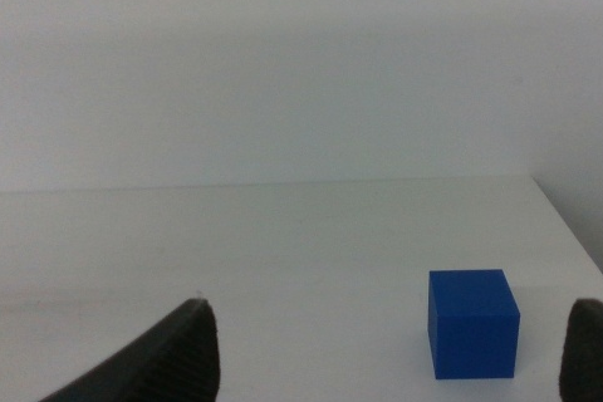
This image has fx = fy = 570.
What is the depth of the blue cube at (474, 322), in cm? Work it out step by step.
Physical span ≈ 6.8 cm
Edges: (474, 270), (474, 378)
Apparent span = 378 − 270 = 108 px
Depth = focal length × physical span / apparent span = 570 × 6.8 / 108 = 35.9 cm
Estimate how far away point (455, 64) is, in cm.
60.3
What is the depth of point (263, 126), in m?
0.630
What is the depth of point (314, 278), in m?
0.479
